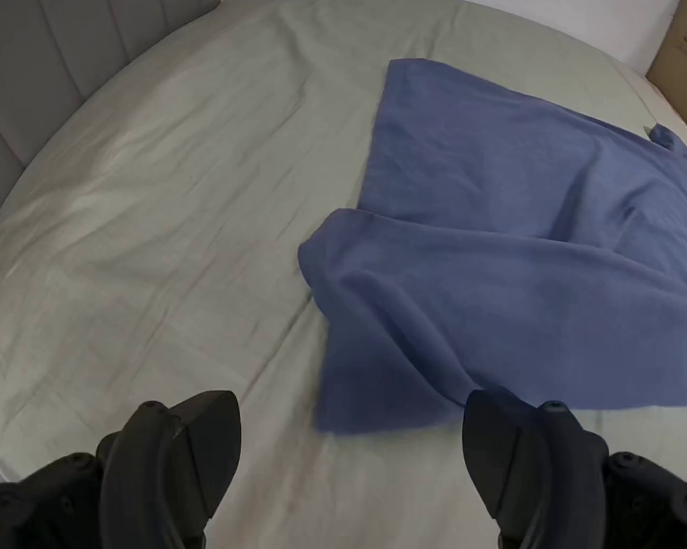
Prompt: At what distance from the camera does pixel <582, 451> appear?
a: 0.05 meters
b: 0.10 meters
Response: a: 0.05 meters

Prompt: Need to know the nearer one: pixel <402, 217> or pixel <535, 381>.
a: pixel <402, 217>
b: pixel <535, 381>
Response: b: pixel <535, 381>

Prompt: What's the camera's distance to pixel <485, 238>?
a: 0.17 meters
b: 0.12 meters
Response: a: 0.17 meters

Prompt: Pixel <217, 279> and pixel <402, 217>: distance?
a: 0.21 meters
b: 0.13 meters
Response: b: 0.13 meters

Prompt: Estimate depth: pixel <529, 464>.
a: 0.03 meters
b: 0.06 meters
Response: b: 0.06 meters

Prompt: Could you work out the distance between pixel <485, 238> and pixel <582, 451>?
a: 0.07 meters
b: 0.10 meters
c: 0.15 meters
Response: c: 0.15 meters

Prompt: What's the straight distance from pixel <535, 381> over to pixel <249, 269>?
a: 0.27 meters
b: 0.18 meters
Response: b: 0.18 meters

